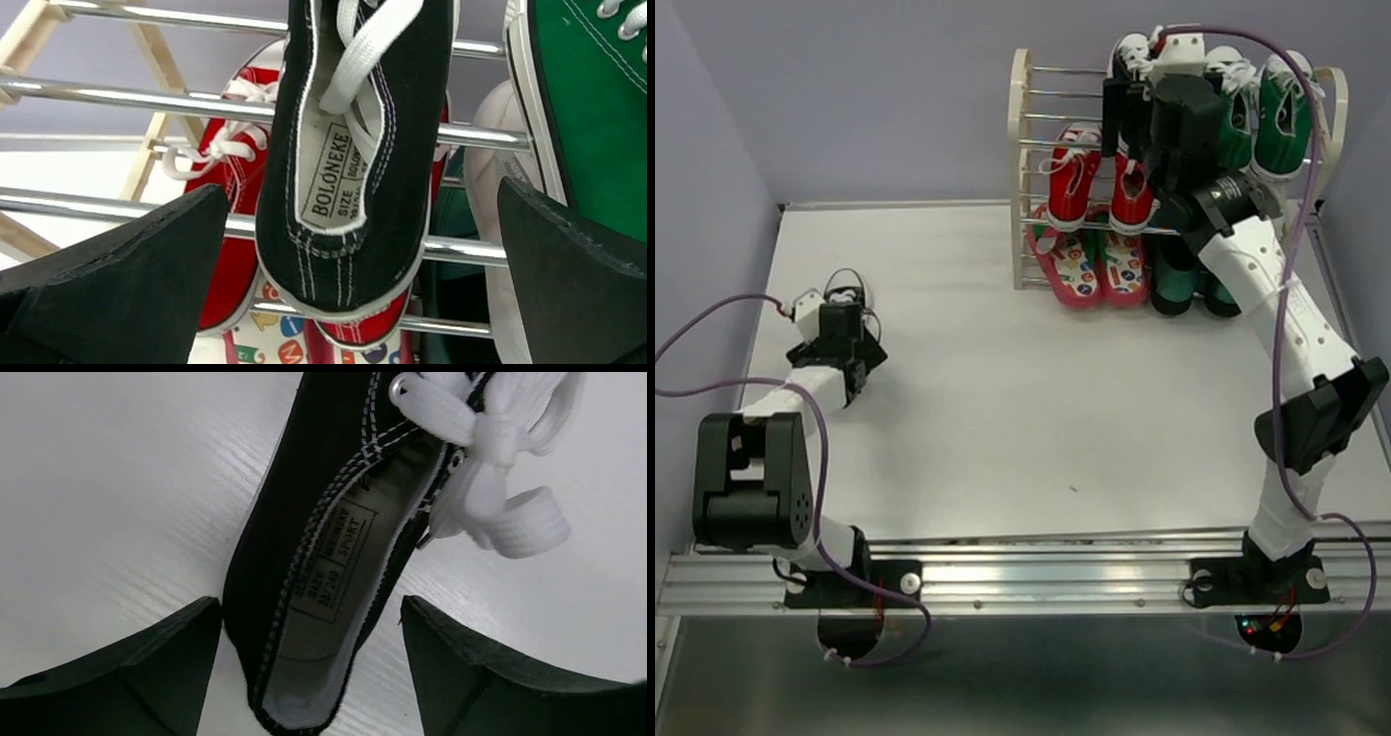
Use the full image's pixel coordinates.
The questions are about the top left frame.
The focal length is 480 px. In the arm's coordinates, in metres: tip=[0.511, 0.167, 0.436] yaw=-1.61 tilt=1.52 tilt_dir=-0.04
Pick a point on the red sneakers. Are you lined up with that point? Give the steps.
Red sneakers: at (235, 264)
Where the gripper would land, going straight down: (360, 190)
Gap right in the image ~ -0.077 m
Gap up in the image ~ 0.037 m (measured in the arm's xy plane; from this camera angle, the point appears below the landing spot)
Image right, in the arm's axes = (cos(yaw), sin(yaw)) = (cos(-1.61), sin(-1.61)) = (-0.039, -0.999)
Image up, in the arm's axes = (-sin(yaw), cos(yaw)) = (0.999, -0.039)
Move = gap right * image right + gap up * image up = -0.077 * (-0.039, -0.999) + 0.037 * (0.999, -0.039) = (0.040, 0.075) m
Goal = tip + move = (0.511, 0.167) + (0.040, 0.075) = (0.551, 0.242) m
Distance to move = sqrt(0.040**2 + 0.075**2) = 0.085 m
Lined up (within 0.02 m)? 0.085 >= 0.02, so no
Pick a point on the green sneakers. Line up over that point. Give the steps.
Green sneakers: at (603, 100)
Where the gripper would land, going straight down: (360, 190)
Gap right in the image ~ 0.095 m
Gap up in the image ~ 0.046 m
Image right, in the arm's axes = (cos(yaw), sin(yaw)) = (cos(-1.61), sin(-1.61)) = (-0.039, -0.999)
Image up, in the arm's axes = (-sin(yaw), cos(yaw)) = (0.999, -0.039)
Move = gap right * image right + gap up * image up = 0.095 * (-0.039, -0.999) + 0.046 * (0.999, -0.039) = (0.042, -0.097) m
Goal = tip + move = (0.511, 0.167) + (0.042, -0.097) = (0.553, 0.070) m
Distance to move = sqrt(0.042**2 + (-0.097)**2) = 0.106 m
Lined up before moving (within 0.02 m)? 0.106 >= 0.02, so no
